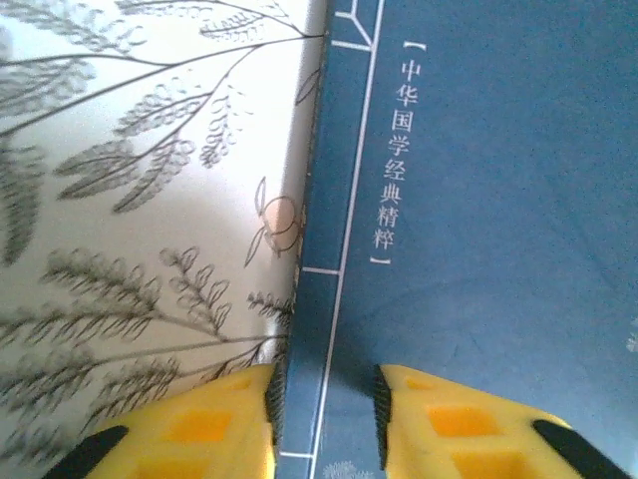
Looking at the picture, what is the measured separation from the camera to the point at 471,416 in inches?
2.76

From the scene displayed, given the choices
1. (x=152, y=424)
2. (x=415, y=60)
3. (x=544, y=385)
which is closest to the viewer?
(x=152, y=424)

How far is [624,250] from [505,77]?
5.8 cm

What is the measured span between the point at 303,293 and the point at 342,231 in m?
0.018

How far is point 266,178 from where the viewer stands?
0.085m

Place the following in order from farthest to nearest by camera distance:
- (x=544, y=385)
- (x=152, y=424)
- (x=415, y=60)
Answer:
(x=544, y=385) → (x=415, y=60) → (x=152, y=424)

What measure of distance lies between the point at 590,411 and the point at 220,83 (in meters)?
0.133

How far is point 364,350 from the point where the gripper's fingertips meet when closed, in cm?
1.2

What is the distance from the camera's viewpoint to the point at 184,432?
70mm

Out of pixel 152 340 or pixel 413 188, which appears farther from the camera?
pixel 413 188

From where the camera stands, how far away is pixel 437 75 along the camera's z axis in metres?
0.091

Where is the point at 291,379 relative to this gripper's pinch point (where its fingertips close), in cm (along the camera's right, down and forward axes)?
(-1.0, 0.2, 0.6)

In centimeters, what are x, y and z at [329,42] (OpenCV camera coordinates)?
(0.2, -4.4, 8.5)

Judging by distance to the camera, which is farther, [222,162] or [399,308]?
[399,308]

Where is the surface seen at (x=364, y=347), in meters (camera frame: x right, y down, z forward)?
(0.011, 0.028, 0.100)

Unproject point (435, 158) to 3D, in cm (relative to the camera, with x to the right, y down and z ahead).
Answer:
(2.8, -2.0, 9.5)

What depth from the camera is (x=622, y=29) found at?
0.305ft

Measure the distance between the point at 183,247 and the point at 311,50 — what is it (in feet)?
0.168

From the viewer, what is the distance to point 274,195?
8.8 centimetres

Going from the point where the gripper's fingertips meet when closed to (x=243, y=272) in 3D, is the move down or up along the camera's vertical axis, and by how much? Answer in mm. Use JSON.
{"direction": "up", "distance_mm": 27}

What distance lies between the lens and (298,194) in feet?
0.305

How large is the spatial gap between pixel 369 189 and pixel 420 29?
0.124 ft

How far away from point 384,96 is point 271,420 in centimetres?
7.5

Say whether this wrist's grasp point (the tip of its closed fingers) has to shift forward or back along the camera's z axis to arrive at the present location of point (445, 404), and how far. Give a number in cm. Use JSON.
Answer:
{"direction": "back", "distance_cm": 2.4}

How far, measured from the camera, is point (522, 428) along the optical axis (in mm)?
61

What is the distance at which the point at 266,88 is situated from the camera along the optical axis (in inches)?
3.16

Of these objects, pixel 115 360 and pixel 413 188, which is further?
pixel 413 188
